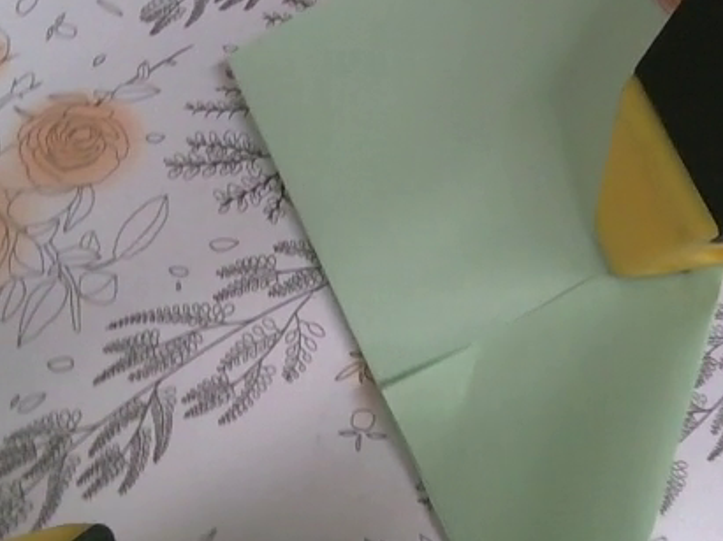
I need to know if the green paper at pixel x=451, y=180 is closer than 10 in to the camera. yes
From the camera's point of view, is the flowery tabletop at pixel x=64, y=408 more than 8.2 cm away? yes
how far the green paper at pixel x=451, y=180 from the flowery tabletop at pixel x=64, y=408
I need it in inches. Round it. That's roughly 4 in.
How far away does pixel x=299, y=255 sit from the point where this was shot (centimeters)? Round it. About 18 cm from the camera.
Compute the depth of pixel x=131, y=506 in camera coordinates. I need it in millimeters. That's 152 mm.
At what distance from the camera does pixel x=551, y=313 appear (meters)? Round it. Roughly 0.17 m.
